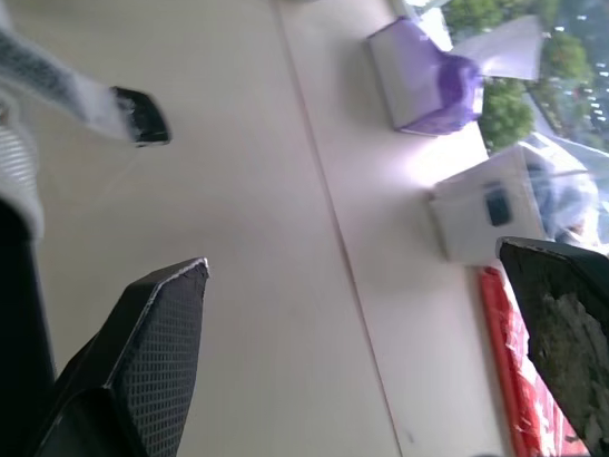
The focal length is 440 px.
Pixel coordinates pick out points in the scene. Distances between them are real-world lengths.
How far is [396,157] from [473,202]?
0.277 feet

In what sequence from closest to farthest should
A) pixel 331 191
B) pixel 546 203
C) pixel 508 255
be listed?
pixel 508 255 → pixel 331 191 → pixel 546 203

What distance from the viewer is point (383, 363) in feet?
1.014

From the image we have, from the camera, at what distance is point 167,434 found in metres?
0.074

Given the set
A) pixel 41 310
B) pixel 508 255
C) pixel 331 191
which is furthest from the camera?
pixel 331 191

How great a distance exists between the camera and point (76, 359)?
64mm

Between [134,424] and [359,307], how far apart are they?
25.0 centimetres

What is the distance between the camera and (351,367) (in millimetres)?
282

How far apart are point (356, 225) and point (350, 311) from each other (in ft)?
0.212

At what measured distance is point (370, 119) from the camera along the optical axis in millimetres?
382

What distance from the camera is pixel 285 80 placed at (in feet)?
0.970

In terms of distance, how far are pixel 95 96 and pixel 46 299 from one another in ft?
0.285

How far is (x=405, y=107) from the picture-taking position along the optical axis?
401mm

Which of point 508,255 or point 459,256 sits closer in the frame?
point 508,255

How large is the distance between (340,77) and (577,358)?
31.7 cm

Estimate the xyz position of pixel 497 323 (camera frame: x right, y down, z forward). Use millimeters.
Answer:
(201, 99, 452)

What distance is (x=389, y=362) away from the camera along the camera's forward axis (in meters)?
0.314

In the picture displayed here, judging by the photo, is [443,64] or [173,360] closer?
[173,360]

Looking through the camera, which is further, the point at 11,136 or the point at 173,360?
the point at 11,136

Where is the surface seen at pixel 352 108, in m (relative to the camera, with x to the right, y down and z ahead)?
(0.039, -0.099, 0.360)

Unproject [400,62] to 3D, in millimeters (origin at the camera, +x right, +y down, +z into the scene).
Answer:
(88, -152, 400)

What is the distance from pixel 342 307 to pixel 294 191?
0.082 meters

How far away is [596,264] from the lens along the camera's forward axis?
7.4cm
